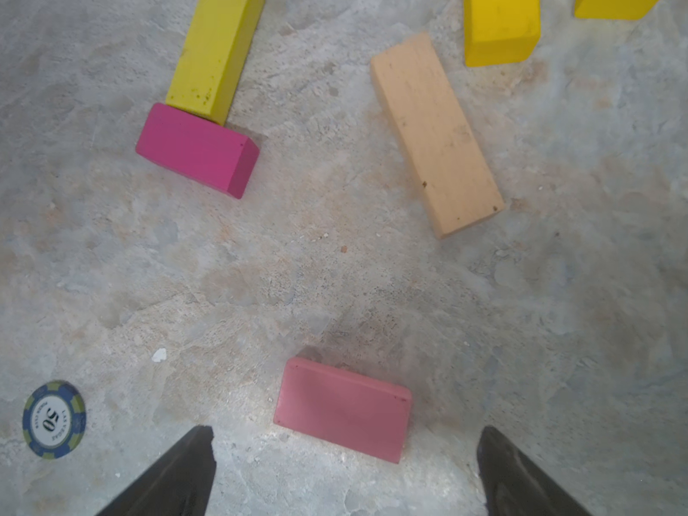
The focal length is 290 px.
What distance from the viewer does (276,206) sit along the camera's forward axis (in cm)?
16.2

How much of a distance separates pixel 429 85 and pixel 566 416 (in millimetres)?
158

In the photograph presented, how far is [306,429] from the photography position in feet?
0.43

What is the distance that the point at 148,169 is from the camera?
17.7 centimetres

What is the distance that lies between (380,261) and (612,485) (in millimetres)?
139

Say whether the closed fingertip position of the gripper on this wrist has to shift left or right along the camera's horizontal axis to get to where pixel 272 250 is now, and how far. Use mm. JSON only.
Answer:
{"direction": "left", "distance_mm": 40}

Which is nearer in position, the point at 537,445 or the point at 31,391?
the point at 537,445

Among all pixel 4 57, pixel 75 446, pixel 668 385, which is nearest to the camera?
pixel 668 385

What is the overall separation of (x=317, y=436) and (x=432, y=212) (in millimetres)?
111

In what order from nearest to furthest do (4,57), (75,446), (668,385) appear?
(668,385)
(75,446)
(4,57)

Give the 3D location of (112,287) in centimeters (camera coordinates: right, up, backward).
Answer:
(-13.9, -1.6, -17.2)

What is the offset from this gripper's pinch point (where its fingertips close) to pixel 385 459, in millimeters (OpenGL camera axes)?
(19, -29, -33)

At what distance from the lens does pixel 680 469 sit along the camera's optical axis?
122 millimetres

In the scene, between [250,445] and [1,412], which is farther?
[1,412]

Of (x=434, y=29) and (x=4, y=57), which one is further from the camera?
(x=4, y=57)

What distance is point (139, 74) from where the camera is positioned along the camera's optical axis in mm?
187

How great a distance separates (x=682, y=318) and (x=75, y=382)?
12.50 inches

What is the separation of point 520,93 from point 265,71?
0.14 meters

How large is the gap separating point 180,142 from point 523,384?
0.685 ft

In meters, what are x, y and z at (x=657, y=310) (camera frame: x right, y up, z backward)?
(0.142, -0.022, -0.131)

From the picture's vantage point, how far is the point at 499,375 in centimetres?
13.7

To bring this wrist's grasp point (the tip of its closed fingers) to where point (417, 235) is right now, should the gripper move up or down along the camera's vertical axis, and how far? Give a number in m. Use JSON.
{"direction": "up", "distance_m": 0.065}

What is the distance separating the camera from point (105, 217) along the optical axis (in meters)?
0.18

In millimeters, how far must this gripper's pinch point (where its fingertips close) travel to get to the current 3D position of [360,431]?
41

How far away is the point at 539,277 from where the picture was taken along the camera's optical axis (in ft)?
0.46

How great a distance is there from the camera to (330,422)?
0.428 feet

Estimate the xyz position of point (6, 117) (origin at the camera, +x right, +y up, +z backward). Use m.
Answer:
(-0.228, 0.089, -0.199)
